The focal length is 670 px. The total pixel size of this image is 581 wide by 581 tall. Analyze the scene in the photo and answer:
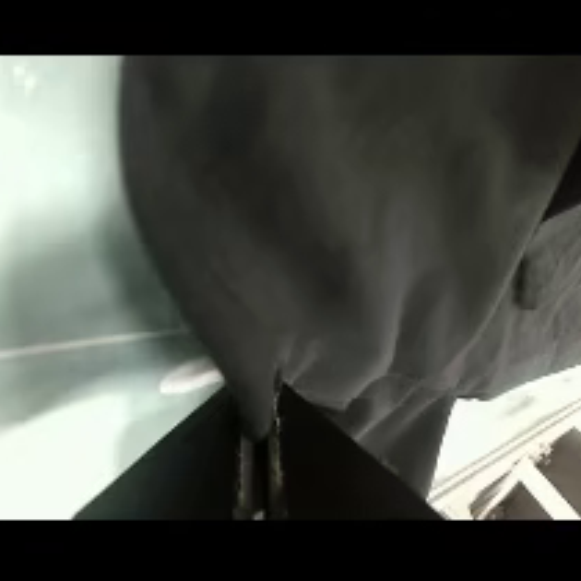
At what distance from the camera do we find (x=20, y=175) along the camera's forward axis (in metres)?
0.099

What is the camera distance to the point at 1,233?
0.103 m

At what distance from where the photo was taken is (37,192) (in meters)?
0.102

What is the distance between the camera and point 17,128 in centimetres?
9.4

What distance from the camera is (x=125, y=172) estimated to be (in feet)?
0.359

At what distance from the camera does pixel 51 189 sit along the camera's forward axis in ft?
0.339

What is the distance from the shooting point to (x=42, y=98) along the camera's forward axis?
9.4 centimetres

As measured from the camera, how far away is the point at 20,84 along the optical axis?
9.0 centimetres
